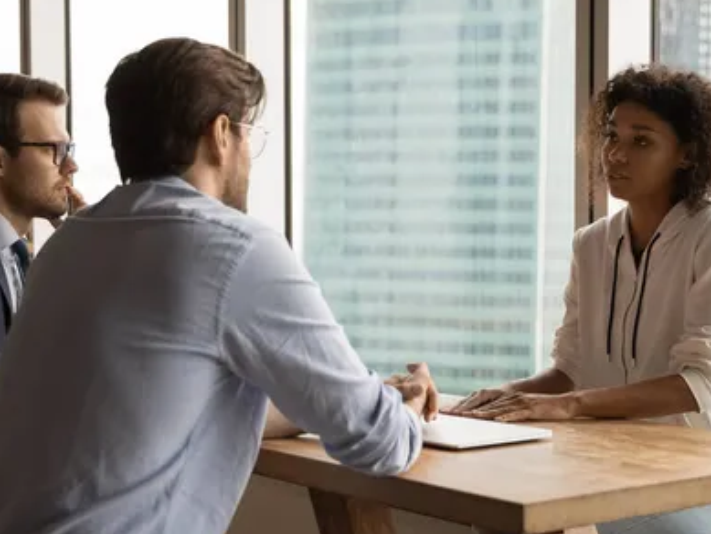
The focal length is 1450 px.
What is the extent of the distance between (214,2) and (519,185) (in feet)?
5.11

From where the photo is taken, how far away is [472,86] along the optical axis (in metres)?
4.08

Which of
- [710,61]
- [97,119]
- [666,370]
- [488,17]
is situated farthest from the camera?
[97,119]

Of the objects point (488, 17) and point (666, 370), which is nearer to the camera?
point (666, 370)

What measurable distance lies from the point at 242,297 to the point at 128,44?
12.3ft

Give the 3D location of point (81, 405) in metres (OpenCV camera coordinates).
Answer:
(-0.34, 0.17, 1.78)

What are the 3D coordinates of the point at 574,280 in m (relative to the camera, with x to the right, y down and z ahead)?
(0.47, 0.03, 3.11)

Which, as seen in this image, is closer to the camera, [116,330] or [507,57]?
[116,330]

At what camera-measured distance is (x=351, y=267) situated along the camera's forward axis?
4.54m

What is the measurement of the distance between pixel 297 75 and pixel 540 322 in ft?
4.47

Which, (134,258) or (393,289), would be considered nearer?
(134,258)

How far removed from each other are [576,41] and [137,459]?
7.00ft

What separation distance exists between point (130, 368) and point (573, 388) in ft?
5.01

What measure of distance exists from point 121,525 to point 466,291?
2.42 m

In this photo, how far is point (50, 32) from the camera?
566 cm

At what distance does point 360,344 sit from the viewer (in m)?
4.53

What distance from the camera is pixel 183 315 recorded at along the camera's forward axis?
1.78 m

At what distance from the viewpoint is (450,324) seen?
13.7ft

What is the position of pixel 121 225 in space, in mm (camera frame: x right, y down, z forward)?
(-298, -52, 1849)

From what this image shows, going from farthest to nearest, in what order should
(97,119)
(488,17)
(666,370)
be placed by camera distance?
(97,119) > (488,17) > (666,370)

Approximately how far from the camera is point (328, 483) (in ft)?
6.58

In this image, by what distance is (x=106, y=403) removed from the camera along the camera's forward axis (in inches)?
69.9

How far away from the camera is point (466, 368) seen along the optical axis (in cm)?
411
